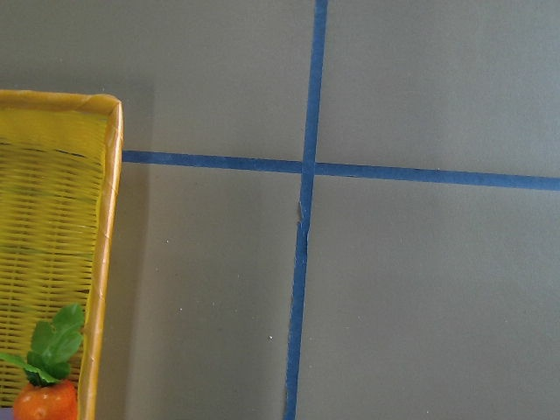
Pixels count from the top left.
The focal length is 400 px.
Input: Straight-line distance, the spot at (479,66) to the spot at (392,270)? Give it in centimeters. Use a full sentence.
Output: A straight line from the spot at (479,66) to the spot at (392,270) would be 18.1 cm long.
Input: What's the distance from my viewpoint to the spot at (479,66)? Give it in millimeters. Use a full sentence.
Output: Measured from the camera, the spot at (479,66) is 329 mm away.
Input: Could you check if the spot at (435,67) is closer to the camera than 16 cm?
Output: no
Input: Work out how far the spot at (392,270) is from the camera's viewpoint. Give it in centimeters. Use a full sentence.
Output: The spot at (392,270) lies at roughly 32.9 cm from the camera.
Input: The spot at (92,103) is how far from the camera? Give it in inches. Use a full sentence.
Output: Measured from the camera, the spot at (92,103) is 11.1 in away.
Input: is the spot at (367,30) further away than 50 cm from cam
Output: no
